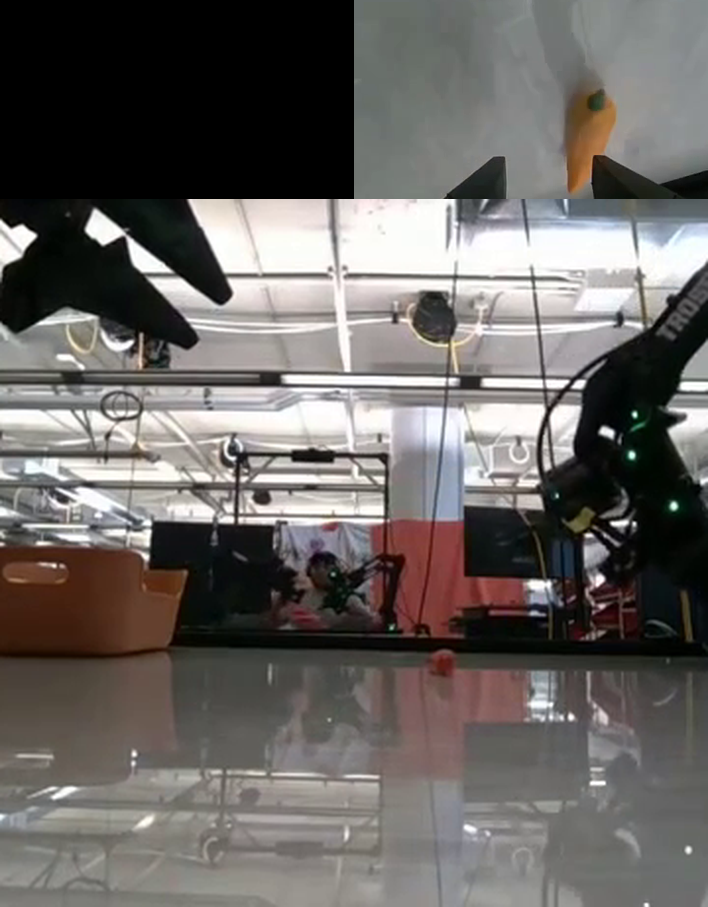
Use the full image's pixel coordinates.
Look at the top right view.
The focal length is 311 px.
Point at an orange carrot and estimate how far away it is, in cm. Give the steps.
Pixel: (588, 136)
Opposite edges: (565, 139), (607, 142)
Size in the image = √((607 - 565)² + (142 - 139)²) = 42 px
Real size ≈ 1.9 cm
Distance from the camera = focal length × real size / size in the image = 311 × 1.9 / 42 = 14.1 cm
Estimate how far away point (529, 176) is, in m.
0.165
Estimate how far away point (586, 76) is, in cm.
12.1
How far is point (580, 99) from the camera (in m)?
0.129
